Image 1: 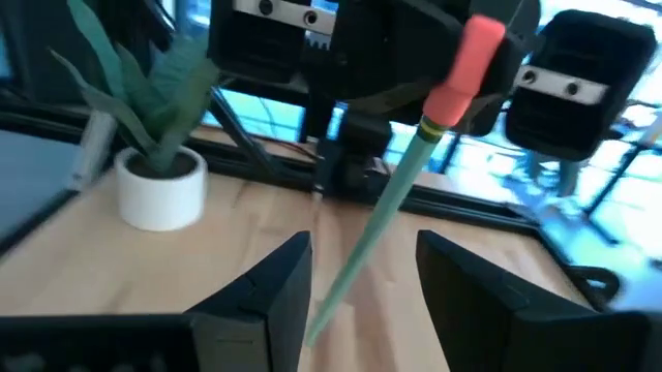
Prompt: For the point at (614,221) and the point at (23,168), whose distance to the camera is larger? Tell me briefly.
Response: the point at (614,221)

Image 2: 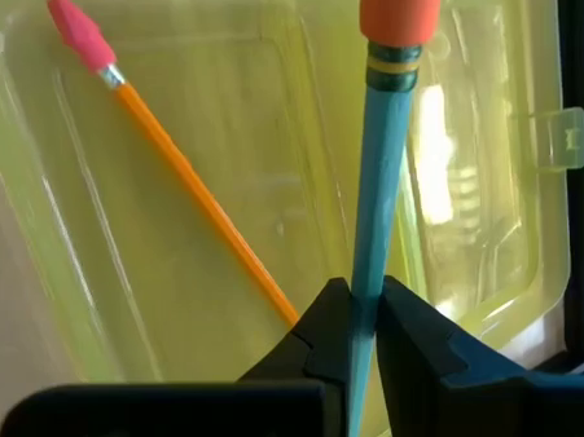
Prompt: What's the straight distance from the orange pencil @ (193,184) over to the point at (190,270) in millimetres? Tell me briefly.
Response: My estimate is 40 mm.

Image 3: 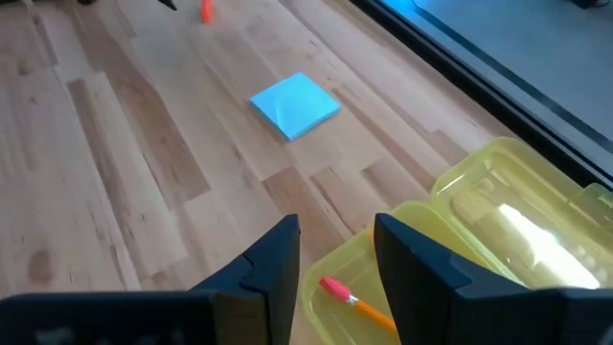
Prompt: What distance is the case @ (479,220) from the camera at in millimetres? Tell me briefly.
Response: The depth is 297 mm.

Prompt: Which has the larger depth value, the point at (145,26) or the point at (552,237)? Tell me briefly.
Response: Looks like the point at (145,26).

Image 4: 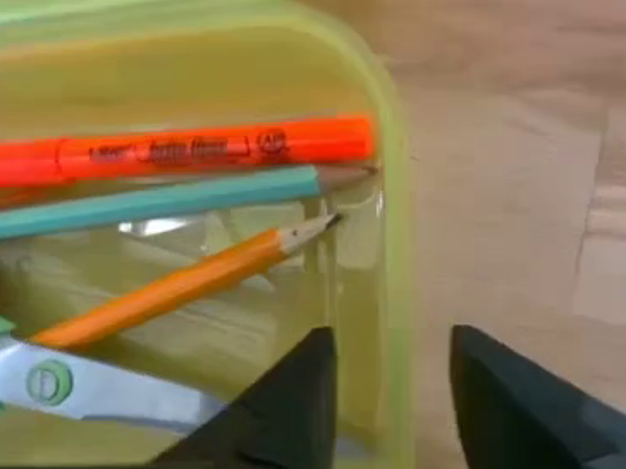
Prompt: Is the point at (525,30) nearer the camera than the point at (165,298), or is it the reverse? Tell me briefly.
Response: The point at (525,30), by the look of it.

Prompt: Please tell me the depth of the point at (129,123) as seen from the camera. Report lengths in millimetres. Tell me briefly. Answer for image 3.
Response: 344 mm, roughly.

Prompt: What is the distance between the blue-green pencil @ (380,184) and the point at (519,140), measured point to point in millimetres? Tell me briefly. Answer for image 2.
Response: Around 231 mm.

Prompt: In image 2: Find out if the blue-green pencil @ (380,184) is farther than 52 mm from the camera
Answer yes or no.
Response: Yes.

